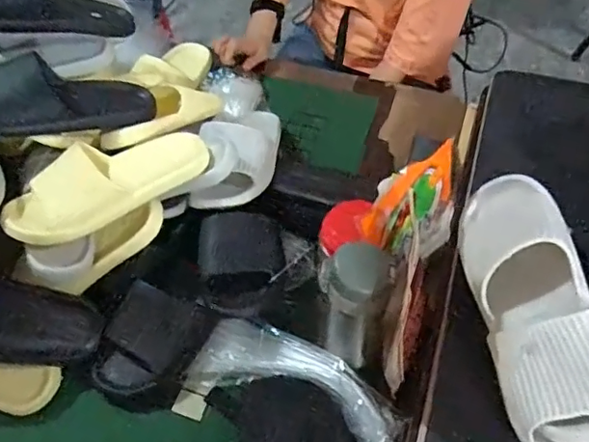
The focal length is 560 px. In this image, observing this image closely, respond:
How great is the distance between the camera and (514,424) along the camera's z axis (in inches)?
21.68

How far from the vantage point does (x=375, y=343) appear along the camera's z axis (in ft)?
2.05

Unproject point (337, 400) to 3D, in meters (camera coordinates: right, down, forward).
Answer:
(0.049, 0.204, 0.646)

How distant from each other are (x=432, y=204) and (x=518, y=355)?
208 mm

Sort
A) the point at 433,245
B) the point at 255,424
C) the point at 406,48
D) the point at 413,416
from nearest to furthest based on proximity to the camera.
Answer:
1. the point at 413,416
2. the point at 255,424
3. the point at 433,245
4. the point at 406,48

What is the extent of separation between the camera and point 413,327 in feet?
2.15

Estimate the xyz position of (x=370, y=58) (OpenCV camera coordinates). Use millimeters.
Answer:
(162, -348, 1205)

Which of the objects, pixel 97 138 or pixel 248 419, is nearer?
pixel 248 419

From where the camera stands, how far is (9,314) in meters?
0.68

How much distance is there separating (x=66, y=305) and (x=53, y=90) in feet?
0.94

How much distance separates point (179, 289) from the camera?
0.74m

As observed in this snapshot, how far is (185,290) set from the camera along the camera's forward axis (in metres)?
0.73

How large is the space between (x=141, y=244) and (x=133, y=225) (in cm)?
3.2

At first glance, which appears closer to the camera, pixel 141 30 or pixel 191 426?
pixel 191 426

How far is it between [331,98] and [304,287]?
418 millimetres

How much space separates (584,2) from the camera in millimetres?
2316

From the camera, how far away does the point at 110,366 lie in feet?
2.30

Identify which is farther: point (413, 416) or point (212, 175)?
point (212, 175)

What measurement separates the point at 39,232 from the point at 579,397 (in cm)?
59.0

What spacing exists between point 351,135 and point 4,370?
25.62 inches

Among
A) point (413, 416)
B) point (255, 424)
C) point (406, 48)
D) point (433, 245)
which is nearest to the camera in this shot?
point (413, 416)

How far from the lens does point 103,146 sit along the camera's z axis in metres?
0.78

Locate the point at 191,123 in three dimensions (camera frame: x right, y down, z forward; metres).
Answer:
(-0.159, -0.150, 0.852)
